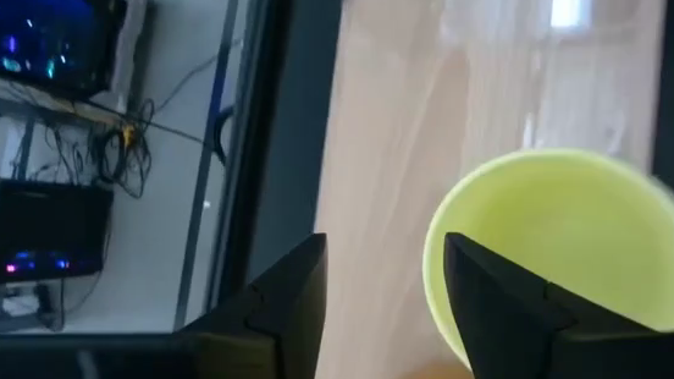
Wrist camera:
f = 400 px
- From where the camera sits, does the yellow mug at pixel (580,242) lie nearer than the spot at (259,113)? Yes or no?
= Yes
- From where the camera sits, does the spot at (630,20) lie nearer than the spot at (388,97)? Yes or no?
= Yes
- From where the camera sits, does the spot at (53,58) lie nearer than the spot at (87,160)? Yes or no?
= Yes
